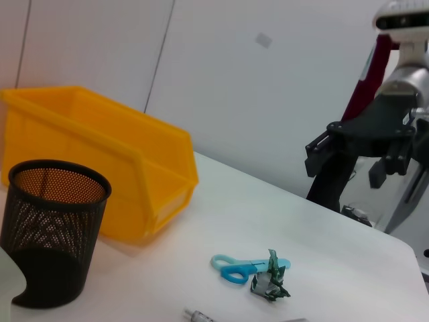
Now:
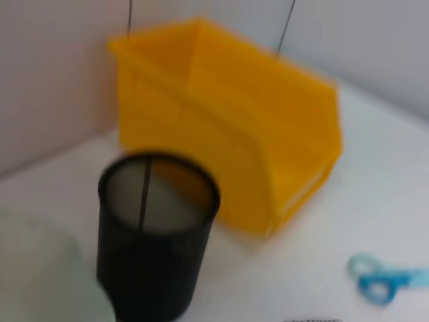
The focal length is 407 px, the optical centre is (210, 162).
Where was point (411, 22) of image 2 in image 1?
[239, 99]
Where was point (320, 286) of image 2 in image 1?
[190, 275]
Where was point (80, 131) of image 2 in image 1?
out of view
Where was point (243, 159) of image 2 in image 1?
[124, 172]
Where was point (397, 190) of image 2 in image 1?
[242, 215]
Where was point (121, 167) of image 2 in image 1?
[24, 170]
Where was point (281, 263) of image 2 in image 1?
[158, 263]
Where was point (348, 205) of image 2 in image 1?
[207, 225]
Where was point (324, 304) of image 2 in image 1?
[194, 286]
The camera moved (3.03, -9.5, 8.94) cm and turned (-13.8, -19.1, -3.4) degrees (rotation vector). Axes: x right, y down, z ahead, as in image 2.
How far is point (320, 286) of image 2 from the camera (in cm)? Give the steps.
Match in image 1: (190, 275)
Lens distortion: small
Corrected for the turn = (190, 275) rotated by (13.8, 19.1, 3.4) degrees = (324, 178)
Parallax in y = 178 - 286 = -108 px
Pixels from centre = 178 - 162 = 16 px
Depth = (focal length * move down - pixels from centre * move ahead) / parallax = (407 * (-9.5) - 16 * 8.94) / (-108) = (-3866.5 - 143.04) / (-108) = -4009.54 / (-108) = 37.1 cm
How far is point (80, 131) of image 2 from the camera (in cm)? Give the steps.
Match in image 1: out of view, so can't triangulate
Depth ≈ 44.6 cm
